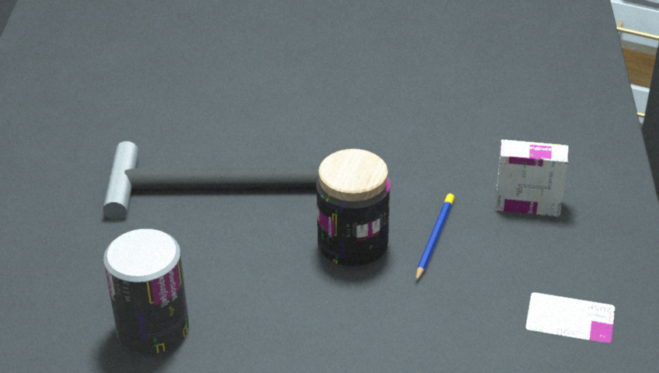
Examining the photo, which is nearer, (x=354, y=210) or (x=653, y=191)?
(x=354, y=210)

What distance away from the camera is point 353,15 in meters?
1.712

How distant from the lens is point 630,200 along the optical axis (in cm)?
140.4

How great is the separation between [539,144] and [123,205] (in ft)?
1.540

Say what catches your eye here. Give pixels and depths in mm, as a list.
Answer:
- jar [353, 207]: 1264 mm
- card [570, 318]: 1262 mm

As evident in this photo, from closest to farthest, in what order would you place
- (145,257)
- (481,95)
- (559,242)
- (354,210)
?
(145,257) → (354,210) → (559,242) → (481,95)

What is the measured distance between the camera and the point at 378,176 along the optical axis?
127.2 centimetres

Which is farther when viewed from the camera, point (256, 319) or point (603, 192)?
point (603, 192)

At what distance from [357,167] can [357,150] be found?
0.029 meters

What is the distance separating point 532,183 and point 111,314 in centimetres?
48.0

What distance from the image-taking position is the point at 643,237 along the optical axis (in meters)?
1.356

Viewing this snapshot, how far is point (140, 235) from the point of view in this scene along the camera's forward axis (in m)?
1.204

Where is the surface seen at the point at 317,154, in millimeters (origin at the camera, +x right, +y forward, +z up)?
(-15, 1475, 39)

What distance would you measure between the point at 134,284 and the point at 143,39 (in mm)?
591

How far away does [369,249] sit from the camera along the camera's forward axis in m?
1.306

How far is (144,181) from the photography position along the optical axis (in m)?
1.409

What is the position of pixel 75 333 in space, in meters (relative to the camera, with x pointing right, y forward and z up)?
(-0.260, 1.254, -0.151)

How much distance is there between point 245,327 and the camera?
125.8 centimetres
